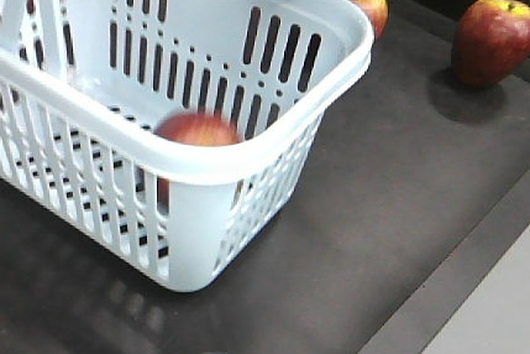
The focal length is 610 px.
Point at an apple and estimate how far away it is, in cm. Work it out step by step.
Location: (497, 35)
Edge pixels: (464, 13), (517, 66)
Apparent span = √((517 − 464)² + (66 − 13)²) = 75 px
Actual span ≈ 7.0 cm
Depth = focal length × actual span ÷ apparent span = 610 × 7.0 ÷ 75 = 56.9 cm
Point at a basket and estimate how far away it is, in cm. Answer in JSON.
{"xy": [66, 66], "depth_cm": 53.3}
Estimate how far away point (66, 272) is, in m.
0.431
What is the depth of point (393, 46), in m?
0.647
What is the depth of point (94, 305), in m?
0.416
